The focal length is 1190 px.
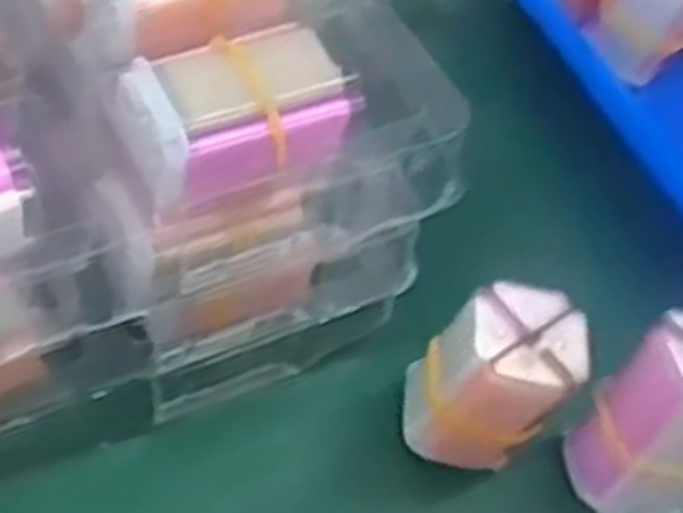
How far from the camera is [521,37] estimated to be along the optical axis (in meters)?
0.514

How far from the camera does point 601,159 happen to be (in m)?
0.498

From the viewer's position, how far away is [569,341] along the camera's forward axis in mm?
353

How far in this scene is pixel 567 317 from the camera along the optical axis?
1.174 ft

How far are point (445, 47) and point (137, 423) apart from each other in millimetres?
222

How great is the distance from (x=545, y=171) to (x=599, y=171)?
2.2 cm

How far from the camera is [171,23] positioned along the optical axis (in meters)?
0.345

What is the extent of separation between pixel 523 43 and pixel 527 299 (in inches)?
7.30

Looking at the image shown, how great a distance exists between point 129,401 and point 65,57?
11.2 cm

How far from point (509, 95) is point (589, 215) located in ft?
0.194

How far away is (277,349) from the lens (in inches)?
15.49

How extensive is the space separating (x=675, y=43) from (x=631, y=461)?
0.183 m

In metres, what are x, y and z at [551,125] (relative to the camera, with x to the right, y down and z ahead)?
(0.083, -0.052, 0.514)

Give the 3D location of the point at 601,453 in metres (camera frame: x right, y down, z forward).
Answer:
(0.077, 0.060, 0.374)

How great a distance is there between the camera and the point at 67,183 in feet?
1.243

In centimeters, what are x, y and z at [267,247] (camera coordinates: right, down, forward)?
(-2.2, -0.2, 34.3)

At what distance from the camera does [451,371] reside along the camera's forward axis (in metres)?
0.362

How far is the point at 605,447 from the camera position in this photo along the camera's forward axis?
37.3 centimetres
